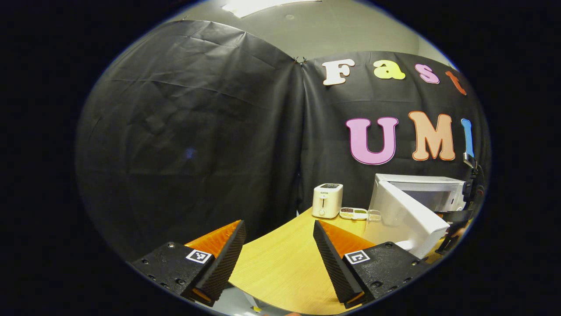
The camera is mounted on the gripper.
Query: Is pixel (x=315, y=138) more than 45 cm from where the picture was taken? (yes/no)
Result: Yes
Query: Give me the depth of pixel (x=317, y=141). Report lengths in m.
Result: About 0.894 m
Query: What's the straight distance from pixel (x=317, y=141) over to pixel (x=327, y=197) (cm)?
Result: About 45.2 cm
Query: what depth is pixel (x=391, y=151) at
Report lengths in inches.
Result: About 23.1 in
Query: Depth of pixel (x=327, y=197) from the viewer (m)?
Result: About 0.589 m
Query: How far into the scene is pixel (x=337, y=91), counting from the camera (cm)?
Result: About 80.2 cm
